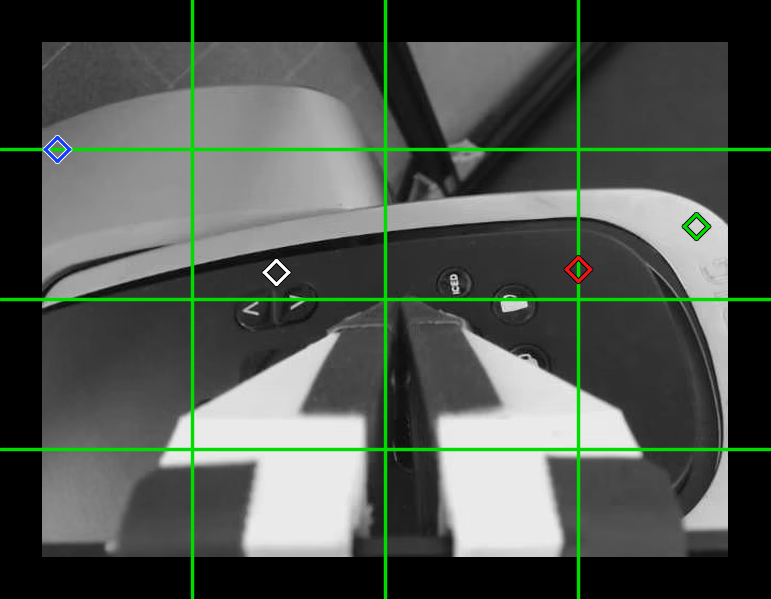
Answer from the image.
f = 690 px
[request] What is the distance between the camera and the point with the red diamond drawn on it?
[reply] 0.17 m.
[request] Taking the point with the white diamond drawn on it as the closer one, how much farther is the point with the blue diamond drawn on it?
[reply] 0.04 m.
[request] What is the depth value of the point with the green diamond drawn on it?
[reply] 0.17 m.
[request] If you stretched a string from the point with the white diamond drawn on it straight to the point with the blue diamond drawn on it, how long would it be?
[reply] 0.10 m.
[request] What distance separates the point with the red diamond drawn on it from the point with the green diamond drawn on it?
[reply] 0.03 m.
